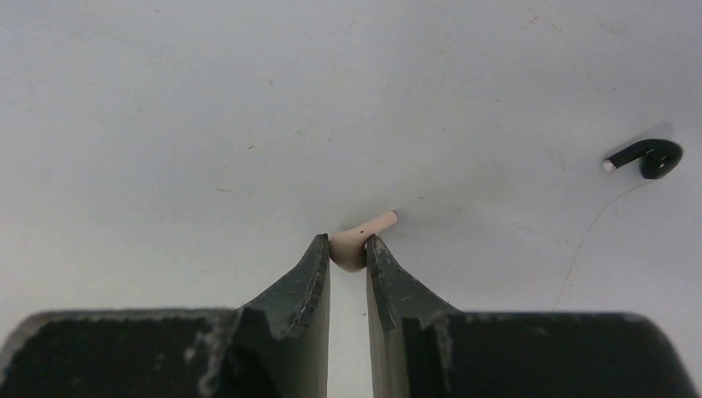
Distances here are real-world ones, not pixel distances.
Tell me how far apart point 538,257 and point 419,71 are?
0.10 m

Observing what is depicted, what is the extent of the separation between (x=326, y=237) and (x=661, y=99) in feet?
0.53

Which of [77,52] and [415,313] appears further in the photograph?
[77,52]

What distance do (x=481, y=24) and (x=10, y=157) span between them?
0.18 metres

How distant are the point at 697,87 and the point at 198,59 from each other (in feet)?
0.70

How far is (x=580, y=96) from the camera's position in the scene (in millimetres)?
160

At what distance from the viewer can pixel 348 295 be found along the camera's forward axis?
16.1cm

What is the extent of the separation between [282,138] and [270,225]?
0.112ft

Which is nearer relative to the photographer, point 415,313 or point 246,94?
point 415,313

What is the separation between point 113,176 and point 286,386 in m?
0.12

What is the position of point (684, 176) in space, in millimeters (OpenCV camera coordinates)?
(161, -11, 179)

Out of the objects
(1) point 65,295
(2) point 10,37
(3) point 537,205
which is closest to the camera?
(2) point 10,37

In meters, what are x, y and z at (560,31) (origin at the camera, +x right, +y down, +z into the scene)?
(0.086, -0.068, 0.152)

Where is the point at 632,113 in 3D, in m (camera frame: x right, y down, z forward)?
(0.126, -0.038, 0.167)

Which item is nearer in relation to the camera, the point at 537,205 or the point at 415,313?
the point at 415,313

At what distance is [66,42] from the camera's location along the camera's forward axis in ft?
0.40

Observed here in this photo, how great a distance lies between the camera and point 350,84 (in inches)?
5.60

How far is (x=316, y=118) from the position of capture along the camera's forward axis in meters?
0.14

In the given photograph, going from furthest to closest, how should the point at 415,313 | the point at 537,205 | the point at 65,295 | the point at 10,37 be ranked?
the point at 537,205 > the point at 65,295 > the point at 10,37 > the point at 415,313

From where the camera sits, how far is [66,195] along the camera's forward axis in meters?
0.13

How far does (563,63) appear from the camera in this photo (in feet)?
0.51

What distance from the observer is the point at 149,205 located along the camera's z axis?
139 millimetres

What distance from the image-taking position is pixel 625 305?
0.625 feet
